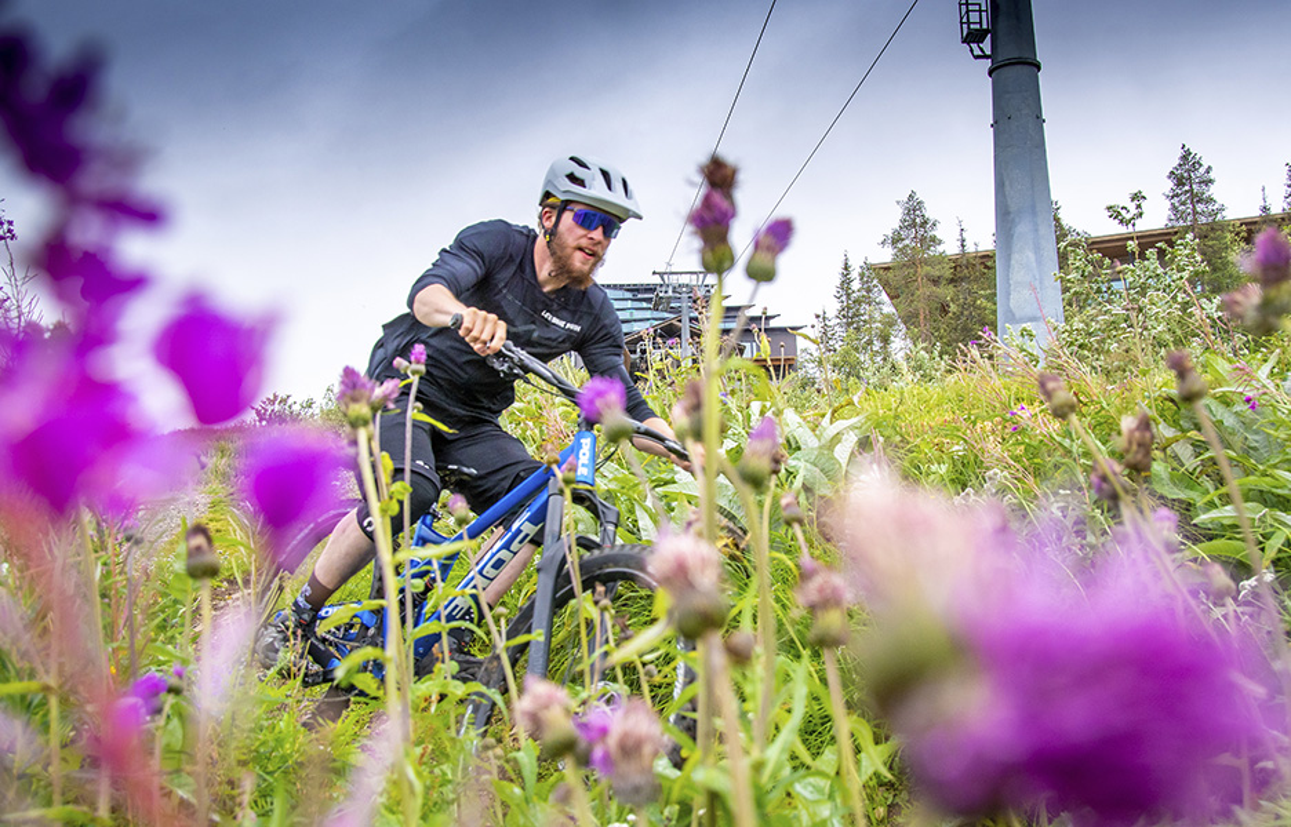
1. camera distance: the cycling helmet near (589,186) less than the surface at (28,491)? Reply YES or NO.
NO
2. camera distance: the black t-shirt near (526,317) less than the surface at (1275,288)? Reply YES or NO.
NO
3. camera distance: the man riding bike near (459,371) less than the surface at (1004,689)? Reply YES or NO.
NO
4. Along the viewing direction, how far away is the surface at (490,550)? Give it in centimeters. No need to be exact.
226 centimeters
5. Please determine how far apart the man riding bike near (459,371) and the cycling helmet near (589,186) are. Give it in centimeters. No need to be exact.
65 centimeters
